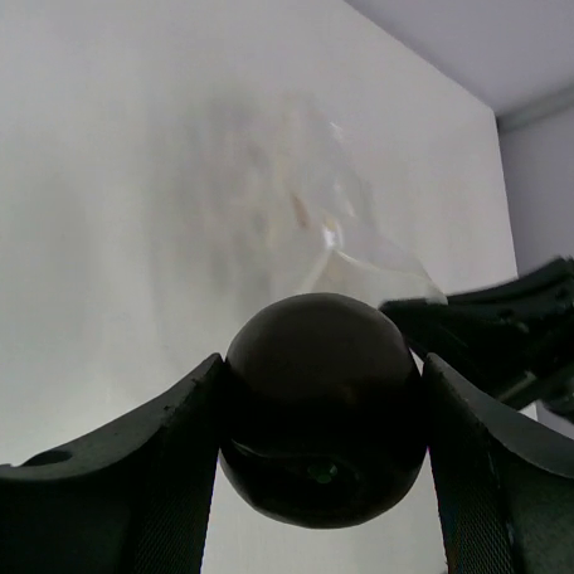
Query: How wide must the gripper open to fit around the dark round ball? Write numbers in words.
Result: five centimetres
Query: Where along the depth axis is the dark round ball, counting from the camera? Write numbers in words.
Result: twelve centimetres
